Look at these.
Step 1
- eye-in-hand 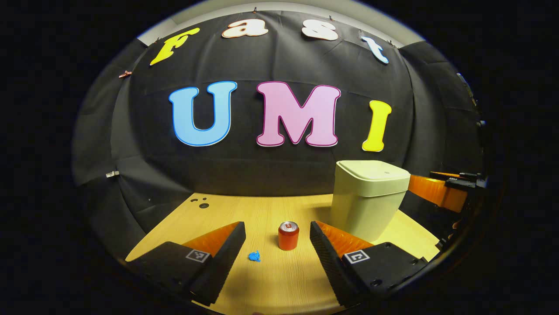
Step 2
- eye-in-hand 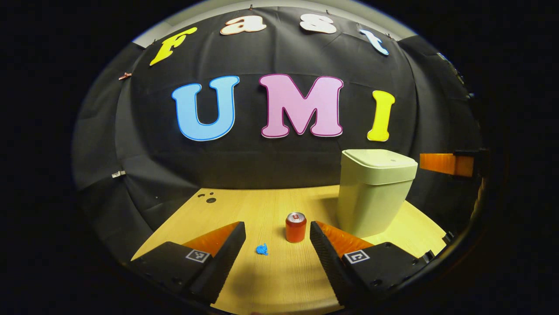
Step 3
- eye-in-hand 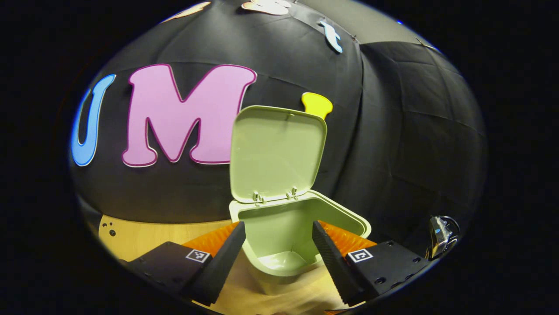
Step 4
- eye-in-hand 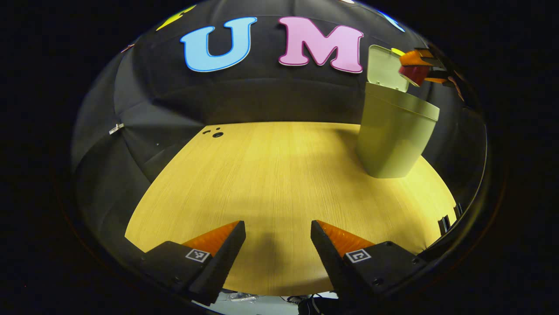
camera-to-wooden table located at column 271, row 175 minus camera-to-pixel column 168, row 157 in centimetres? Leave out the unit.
-24.2
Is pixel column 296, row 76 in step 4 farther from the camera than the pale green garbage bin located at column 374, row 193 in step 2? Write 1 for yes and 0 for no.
1
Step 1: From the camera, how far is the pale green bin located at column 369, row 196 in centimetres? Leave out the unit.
27.0
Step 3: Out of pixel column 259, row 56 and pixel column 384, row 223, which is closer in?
pixel column 259, row 56
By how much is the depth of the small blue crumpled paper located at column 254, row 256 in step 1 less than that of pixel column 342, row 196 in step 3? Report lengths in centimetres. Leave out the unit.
48.2
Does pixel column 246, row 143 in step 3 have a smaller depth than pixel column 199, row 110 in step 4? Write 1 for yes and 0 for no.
1
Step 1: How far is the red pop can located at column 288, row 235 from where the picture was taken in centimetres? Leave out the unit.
34.7
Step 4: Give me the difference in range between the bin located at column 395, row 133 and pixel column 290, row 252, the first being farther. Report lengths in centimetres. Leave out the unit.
4.8
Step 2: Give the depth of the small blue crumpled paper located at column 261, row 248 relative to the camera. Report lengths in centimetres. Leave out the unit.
34.1
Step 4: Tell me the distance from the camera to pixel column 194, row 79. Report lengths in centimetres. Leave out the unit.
43.4
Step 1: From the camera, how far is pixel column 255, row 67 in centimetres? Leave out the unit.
49.3
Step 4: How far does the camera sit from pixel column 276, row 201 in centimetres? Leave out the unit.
31.1
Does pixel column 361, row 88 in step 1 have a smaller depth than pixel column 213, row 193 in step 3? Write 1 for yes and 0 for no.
0
